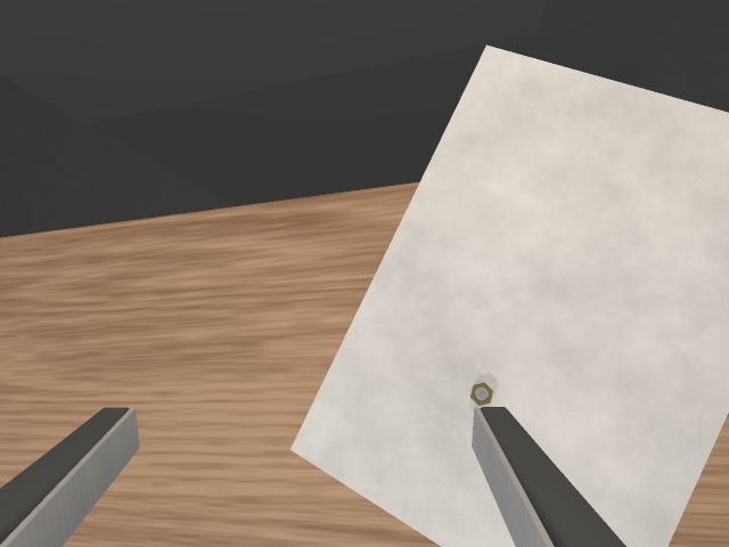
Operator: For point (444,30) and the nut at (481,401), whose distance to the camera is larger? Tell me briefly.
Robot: Looks like point (444,30).
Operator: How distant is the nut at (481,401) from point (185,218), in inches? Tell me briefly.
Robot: Straight line: 13.3in.
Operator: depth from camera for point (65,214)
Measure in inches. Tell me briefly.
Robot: Roughly 65.9in from the viewpoint.
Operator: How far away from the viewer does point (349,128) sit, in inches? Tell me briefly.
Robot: It's roughly 38.6in from the lens.
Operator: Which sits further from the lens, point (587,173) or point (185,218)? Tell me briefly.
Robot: Point (185,218), it's more distant.
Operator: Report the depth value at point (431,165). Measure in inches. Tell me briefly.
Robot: Close to 16.5in.
